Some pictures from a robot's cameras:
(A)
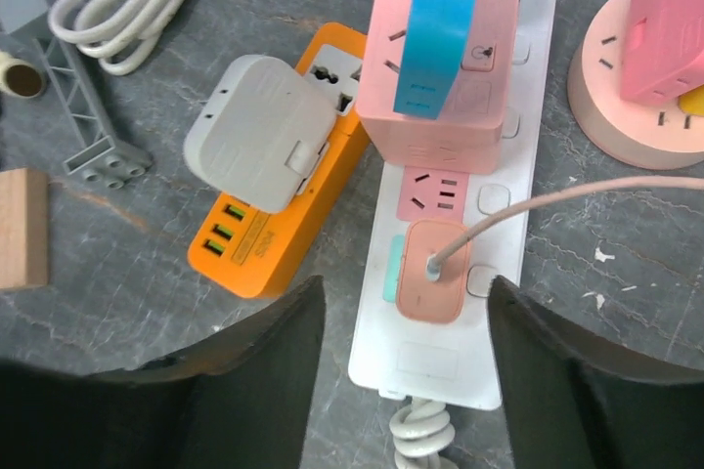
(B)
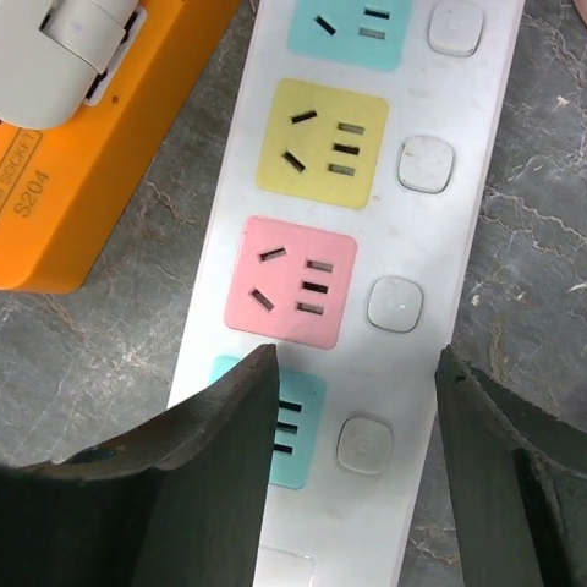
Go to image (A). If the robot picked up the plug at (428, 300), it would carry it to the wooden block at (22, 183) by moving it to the left in the frame.
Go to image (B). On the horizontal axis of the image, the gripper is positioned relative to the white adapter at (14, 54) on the right.
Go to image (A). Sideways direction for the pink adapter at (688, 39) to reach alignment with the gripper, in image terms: left.
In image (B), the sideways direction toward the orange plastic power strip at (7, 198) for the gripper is left.
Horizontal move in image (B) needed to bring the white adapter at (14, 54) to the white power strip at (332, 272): right.
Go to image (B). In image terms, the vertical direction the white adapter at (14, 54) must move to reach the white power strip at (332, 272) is down.
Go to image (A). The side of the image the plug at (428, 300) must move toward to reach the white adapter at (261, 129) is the left.
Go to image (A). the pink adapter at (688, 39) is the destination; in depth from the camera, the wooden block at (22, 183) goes closer
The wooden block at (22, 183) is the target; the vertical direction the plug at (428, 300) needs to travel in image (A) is up.
